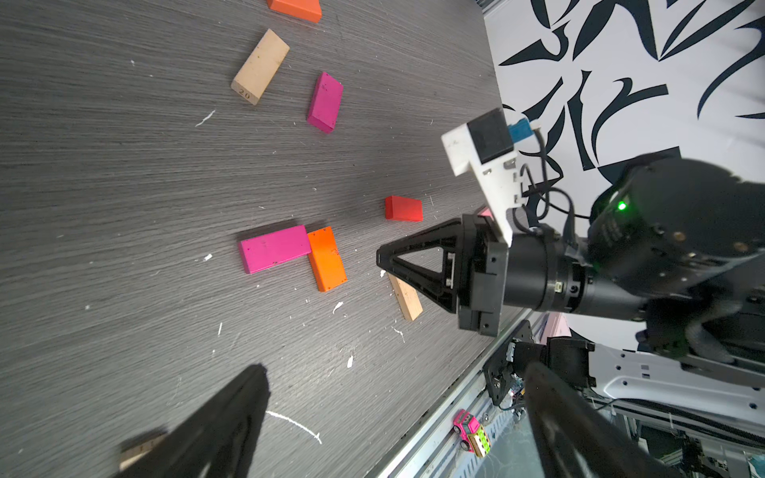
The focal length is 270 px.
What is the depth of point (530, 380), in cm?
9.2
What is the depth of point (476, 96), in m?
0.606
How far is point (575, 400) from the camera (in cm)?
7.5
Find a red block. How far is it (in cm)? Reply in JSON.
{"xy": [402, 208], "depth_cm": 37.2}
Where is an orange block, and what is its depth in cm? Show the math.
Location: (325, 259)
Edge pixels: (316, 230), (334, 287)
Size in the image = sqrt((334 - 316)^2 + (287 - 230)^2) = 60 px
Physical size: about 5.9 cm
Distance = focal length * physical size / size in the image = 270 * 5.9 / 60 = 26.6 cm
